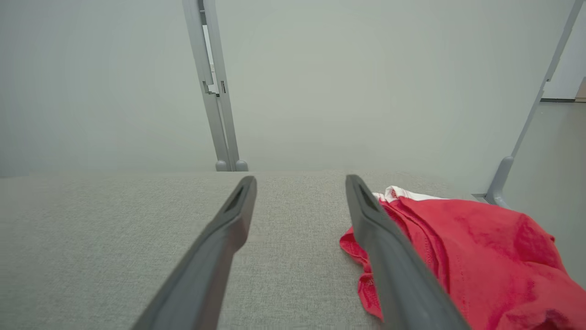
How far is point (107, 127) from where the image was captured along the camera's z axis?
0.743 m

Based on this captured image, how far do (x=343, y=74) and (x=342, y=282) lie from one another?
22.43 inches

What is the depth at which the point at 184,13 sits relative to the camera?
584mm

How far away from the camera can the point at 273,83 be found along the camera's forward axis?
26.13 inches

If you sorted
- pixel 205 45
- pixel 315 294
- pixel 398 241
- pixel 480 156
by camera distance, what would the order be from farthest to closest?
pixel 480 156
pixel 205 45
pixel 315 294
pixel 398 241

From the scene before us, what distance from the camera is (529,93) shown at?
0.667 meters

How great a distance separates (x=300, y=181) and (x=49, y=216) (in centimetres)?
41.3

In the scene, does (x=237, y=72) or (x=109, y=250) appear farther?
(x=237, y=72)

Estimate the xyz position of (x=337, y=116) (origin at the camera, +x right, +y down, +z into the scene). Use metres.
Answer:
(0.142, -0.149, 0.708)

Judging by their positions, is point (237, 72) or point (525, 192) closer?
point (237, 72)

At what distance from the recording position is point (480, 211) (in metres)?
0.231

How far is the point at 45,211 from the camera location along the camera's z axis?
0.352 meters

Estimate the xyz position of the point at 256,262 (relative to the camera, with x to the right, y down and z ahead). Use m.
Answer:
(-0.041, 0.114, 0.259)

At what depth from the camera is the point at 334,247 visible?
278mm

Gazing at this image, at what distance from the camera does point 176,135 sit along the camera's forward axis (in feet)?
2.464

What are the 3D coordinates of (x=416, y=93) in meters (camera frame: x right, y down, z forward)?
(0.375, -0.213, 0.672)

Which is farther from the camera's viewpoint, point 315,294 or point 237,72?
point 237,72

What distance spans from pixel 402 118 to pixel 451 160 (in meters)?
0.257

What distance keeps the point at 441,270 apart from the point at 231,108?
66.3 centimetres

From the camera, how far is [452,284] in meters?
0.171

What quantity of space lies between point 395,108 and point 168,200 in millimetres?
661

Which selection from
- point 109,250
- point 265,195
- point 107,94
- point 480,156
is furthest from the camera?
point 480,156

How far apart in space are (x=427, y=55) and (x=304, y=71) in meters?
0.349
